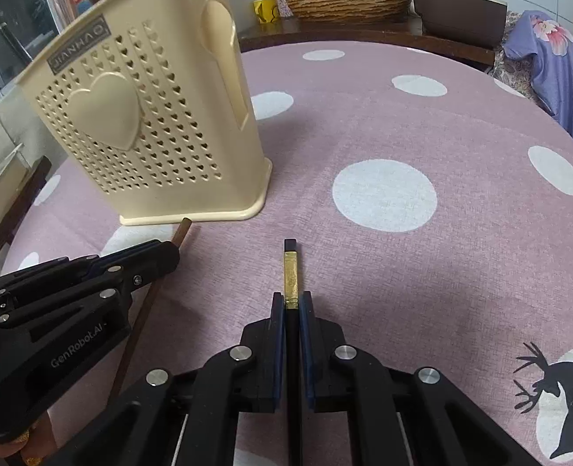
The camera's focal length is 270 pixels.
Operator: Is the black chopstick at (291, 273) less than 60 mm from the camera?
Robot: No
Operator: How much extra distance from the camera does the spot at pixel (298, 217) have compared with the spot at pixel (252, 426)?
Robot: 70 mm, approximately.
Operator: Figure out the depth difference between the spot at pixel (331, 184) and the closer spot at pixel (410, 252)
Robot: About 43 mm further away.
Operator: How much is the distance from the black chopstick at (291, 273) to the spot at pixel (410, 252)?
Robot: Roughly 67 mm in a straight line.
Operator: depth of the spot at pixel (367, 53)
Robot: I'd estimate 356 mm.
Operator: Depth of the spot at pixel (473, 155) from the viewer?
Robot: About 176 mm from the camera.
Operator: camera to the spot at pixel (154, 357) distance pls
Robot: Depth: 128 mm.
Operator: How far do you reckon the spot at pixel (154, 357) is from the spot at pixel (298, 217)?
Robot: Roughly 122 mm in a straight line.
